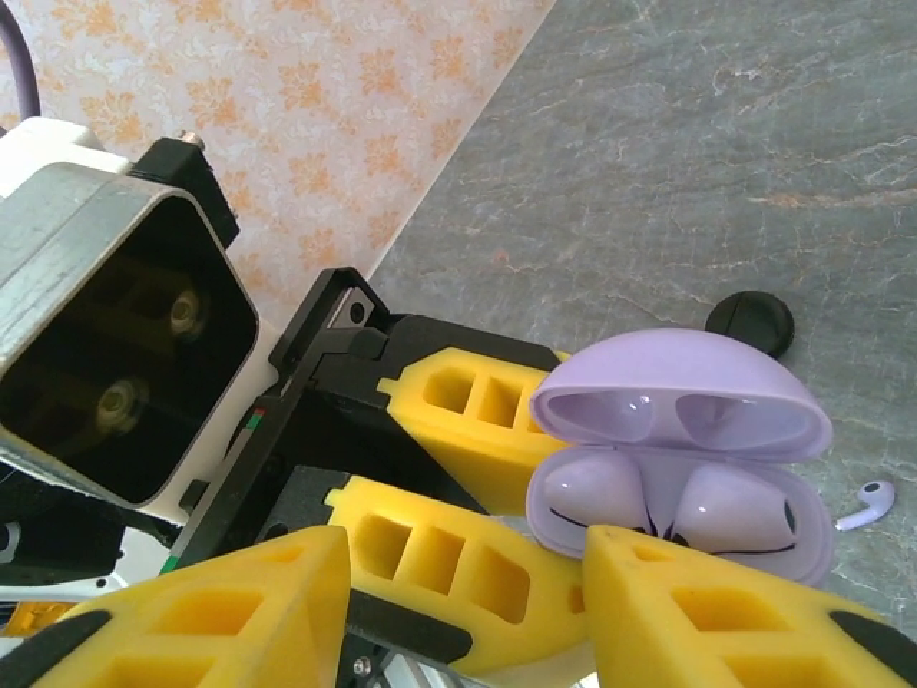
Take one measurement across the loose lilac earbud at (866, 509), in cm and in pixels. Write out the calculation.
True size ≈ 2.9 cm
Opposite edges: (851, 530), (887, 482)
Size in pixels = √((887 - 851)² + (530 - 482)²) = 60 px
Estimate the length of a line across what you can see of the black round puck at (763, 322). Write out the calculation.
True size ≈ 4.7 cm
Opposite edges: (718, 303), (794, 335)
Size in pixels = √((794 - 718)² + (335 - 303)²) = 82 px
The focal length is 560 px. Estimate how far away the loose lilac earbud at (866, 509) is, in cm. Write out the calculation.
Depth = focal length × true size / size in pixels = 560 × 2.9 / 60 = 27.1 cm
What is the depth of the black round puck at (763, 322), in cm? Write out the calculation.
Depth = focal length × true size / size in pixels = 560 × 4.7 / 82 = 32.1 cm
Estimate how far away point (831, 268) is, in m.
0.33
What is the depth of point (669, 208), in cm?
42.5
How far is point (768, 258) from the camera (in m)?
0.36
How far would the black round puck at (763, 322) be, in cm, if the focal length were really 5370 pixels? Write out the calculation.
Depth = focal length × true size / size in pixels = 5370 × 4.7 / 82 = 307.8 cm
